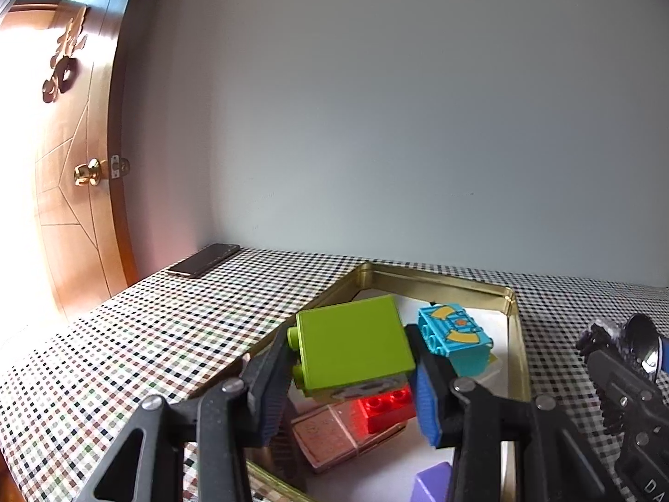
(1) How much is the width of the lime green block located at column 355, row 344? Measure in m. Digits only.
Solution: 0.043
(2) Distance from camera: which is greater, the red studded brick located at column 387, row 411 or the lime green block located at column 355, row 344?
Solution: red studded brick
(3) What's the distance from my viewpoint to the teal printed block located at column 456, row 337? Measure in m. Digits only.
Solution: 0.184
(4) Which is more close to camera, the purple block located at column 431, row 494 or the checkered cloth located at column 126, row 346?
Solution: purple block
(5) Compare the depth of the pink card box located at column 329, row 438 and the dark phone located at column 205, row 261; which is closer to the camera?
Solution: pink card box
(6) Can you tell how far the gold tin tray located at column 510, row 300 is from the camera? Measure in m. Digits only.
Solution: 0.286
